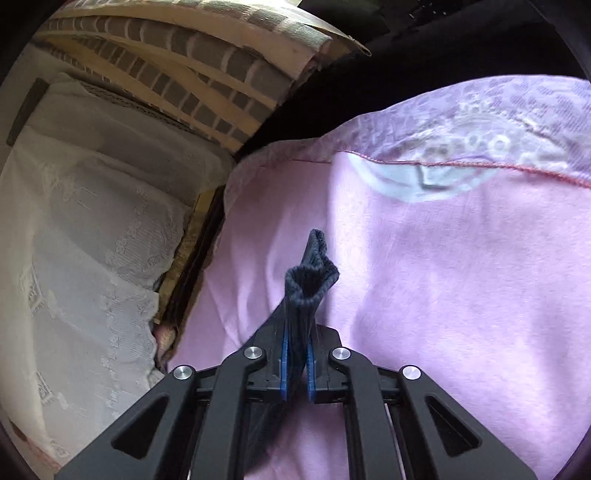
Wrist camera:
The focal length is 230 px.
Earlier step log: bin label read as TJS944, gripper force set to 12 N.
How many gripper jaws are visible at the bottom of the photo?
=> Two
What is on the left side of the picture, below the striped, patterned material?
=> It is a white, lace-patterned cloth.
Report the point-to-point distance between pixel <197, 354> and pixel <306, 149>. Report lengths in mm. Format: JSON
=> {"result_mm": 340}
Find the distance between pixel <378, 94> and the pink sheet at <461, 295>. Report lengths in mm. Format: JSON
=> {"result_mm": 263}
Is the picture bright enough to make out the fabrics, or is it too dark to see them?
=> Bright enough
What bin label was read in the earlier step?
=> TJS944
